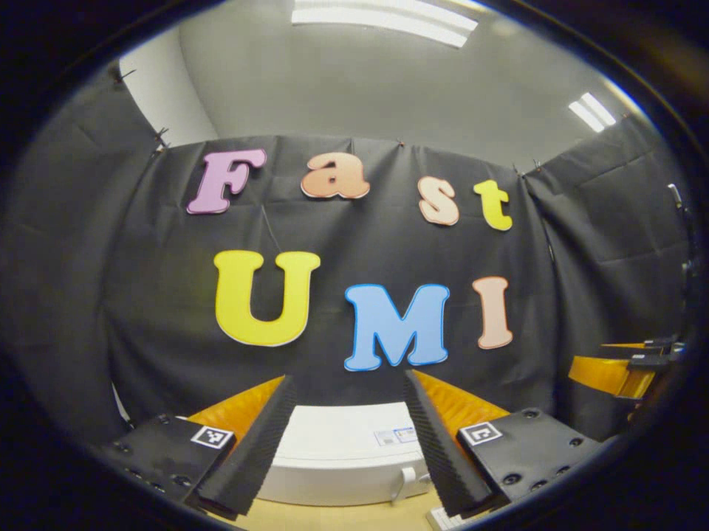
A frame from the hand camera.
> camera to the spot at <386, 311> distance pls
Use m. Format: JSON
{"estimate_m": 0.738}
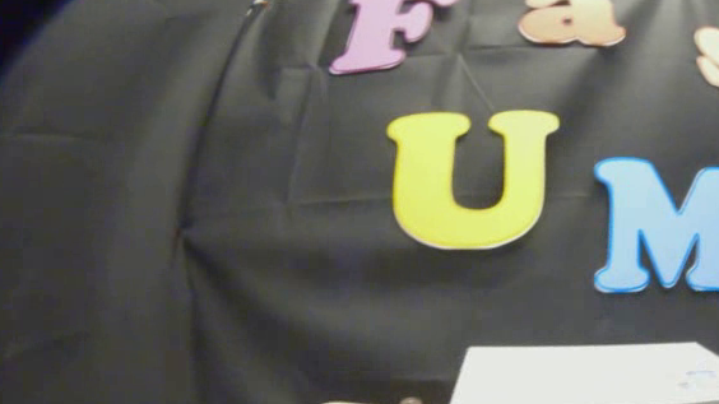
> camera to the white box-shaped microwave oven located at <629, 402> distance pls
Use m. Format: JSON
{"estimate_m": 0.326}
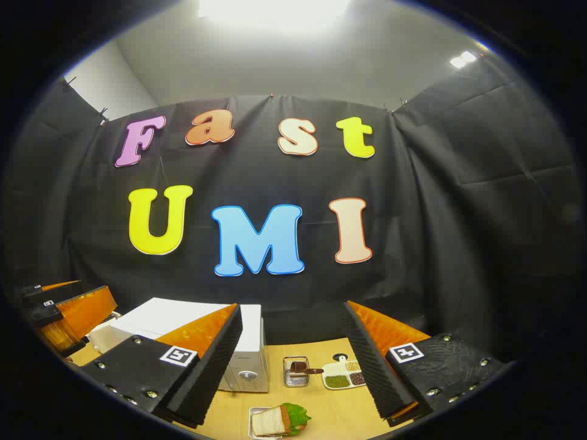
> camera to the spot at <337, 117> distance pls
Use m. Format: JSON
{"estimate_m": 0.886}
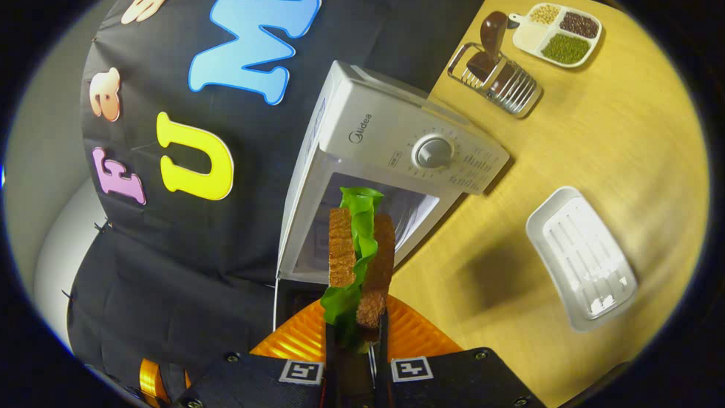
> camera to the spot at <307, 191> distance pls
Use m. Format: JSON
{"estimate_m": 0.267}
